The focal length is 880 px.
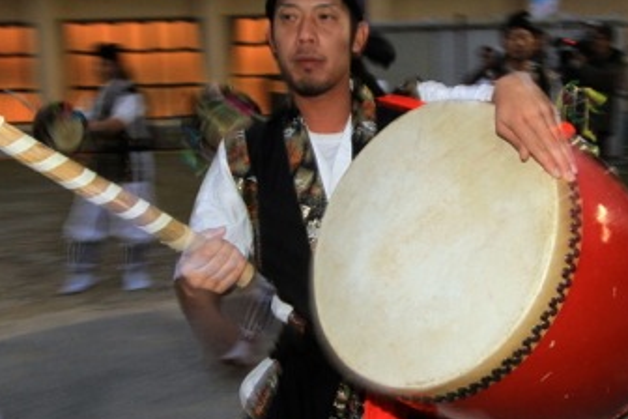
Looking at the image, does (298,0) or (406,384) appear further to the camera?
(298,0)

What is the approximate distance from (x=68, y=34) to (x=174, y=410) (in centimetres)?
1498

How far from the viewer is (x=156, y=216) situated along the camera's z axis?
154 cm

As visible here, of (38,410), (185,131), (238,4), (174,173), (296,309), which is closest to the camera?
(296,309)

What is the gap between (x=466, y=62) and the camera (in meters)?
12.9

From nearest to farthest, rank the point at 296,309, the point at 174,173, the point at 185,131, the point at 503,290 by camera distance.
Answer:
the point at 503,290 < the point at 296,309 < the point at 185,131 < the point at 174,173

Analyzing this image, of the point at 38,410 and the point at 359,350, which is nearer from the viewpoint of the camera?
the point at 359,350

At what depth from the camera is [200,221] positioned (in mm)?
1825

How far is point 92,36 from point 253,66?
10.5 ft

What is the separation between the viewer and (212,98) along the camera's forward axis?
3.08m

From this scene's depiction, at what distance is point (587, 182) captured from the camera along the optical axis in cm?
136

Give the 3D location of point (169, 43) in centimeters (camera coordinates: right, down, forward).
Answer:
(-284, -328, 1771)

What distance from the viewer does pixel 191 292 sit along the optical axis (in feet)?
5.32

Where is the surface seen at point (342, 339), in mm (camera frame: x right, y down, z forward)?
(49, 212, 1454)

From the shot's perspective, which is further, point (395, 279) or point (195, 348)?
point (195, 348)

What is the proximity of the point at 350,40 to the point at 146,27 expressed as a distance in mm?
16540

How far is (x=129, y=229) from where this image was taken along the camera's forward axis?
6.66 meters

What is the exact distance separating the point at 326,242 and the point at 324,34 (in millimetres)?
467

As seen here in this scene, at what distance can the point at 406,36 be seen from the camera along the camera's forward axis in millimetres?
12903

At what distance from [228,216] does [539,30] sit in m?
3.69

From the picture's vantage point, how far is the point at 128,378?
4.51 metres

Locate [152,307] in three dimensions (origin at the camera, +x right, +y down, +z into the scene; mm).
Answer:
(-1046, 638, 5920)

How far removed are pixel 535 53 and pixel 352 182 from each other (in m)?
3.71
